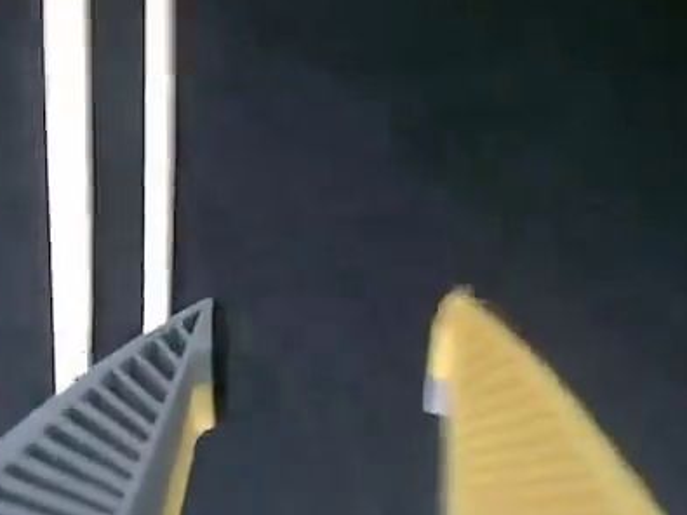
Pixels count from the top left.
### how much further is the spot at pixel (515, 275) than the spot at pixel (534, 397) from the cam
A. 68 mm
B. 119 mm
A

